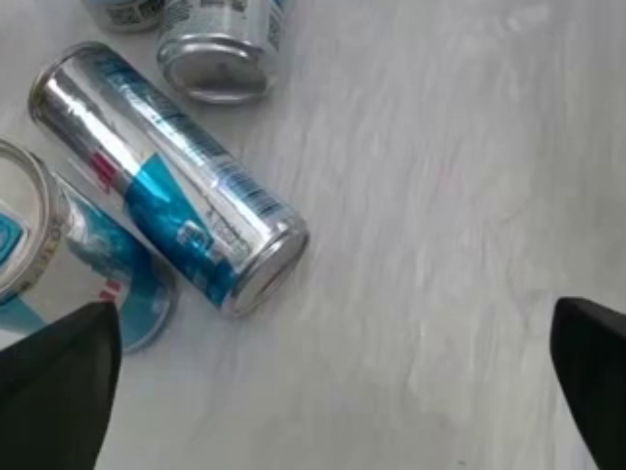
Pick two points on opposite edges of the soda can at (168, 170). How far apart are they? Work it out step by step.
Real span: about 4.7 cm
Opposite edges: (129, 213), (204, 131)
Span in pixels = sqrt((204 - 129)^2 + (213 - 131)^2) = 111 px
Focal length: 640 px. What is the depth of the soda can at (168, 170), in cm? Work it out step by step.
Depth = focal length * real span / span in pixels = 640 * 4.7 / 111 = 27.1 cm
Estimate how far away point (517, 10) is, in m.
0.322
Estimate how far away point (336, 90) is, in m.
0.321
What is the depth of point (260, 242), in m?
0.249
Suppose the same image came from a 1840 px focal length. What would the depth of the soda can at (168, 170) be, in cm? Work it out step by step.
Depth = focal length * real span / span in pixels = 1840 * 4.7 / 111 = 77.9 cm
